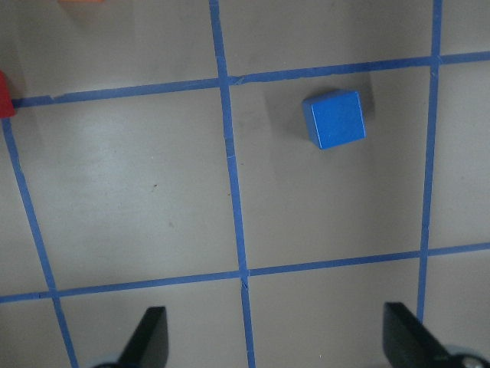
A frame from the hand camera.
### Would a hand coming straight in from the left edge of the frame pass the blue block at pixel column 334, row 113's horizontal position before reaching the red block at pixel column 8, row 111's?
no

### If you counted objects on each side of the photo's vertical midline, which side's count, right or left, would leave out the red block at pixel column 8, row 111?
right

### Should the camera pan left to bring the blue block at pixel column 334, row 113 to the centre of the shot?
no

